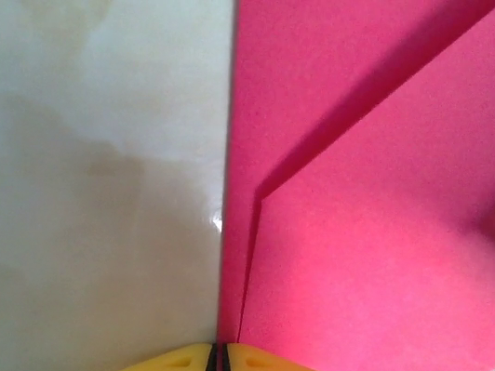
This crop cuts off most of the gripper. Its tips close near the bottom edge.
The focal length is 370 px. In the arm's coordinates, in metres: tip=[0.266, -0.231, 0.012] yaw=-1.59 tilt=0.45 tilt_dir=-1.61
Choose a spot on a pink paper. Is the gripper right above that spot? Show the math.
Pink paper: at (378, 271)
Going straight down, the gripper lands at: (219, 359)
Offset right in the image ≈ 0.046 m
Offset up in the image ≈ 0.017 m
Image right, in the arm's axes = (cos(yaw), sin(yaw)) = (cos(-1.59), sin(-1.59)) = (-0.019, -1.000)
Image up, in the arm's axes = (-sin(yaw), cos(yaw)) = (1.000, -0.019)
Move = offset right × image right + offset up × image up = 0.046 × (-0.019, -1.000) + 0.017 × (1.000, -0.019) = (0.016, -0.046) m
New position = tip + move = (0.266, -0.231) + (0.016, -0.046) = (0.282, -0.277) m
Distance to move = √(0.016² + (-0.046)²) = 0.049 m
Lined up (within 0.02 m)? 0.049 ≥ 0.02, so no
